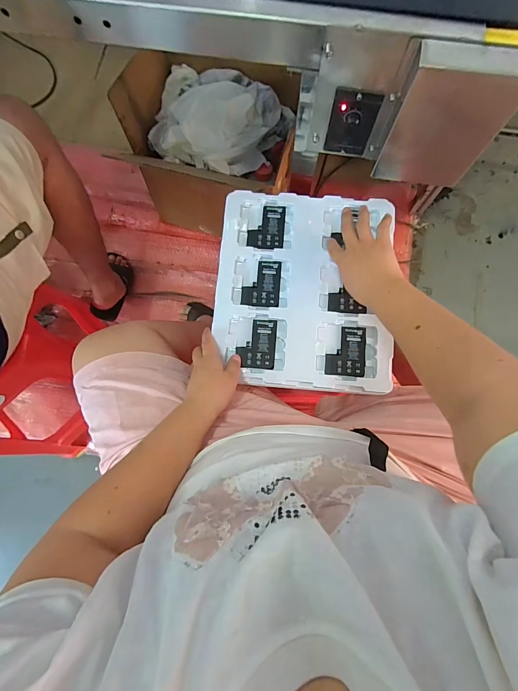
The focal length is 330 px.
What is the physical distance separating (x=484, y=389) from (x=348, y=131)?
39.2 centimetres

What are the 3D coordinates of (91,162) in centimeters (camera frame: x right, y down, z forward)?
(-57.3, -62.5, 113.4)

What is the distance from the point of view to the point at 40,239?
59.0 cm

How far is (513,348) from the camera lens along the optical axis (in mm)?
1056

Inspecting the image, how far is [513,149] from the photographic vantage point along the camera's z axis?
3.752ft

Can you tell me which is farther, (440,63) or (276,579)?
(440,63)

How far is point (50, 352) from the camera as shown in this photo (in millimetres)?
665

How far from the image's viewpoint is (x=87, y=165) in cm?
113.1

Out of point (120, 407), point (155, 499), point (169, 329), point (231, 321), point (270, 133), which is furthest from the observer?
point (270, 133)

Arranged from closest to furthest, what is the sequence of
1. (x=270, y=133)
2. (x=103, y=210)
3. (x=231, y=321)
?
(x=231, y=321), (x=270, y=133), (x=103, y=210)

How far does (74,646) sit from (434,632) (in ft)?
0.527

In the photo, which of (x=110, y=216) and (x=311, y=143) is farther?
(x=110, y=216)

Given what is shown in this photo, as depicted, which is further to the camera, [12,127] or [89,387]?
[12,127]

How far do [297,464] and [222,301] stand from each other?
30.2 cm

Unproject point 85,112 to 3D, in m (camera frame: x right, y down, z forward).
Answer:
(-0.617, -0.830, 1.181)

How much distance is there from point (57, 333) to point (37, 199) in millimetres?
648

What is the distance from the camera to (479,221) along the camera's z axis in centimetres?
112.3

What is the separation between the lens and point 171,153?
82.7 centimetres

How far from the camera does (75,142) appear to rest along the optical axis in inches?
45.04

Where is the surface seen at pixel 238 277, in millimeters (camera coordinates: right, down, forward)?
(-33, -110, 538)

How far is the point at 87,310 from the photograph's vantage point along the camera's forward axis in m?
0.961

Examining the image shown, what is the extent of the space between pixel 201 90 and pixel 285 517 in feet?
3.140

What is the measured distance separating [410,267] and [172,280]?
2.575 ft
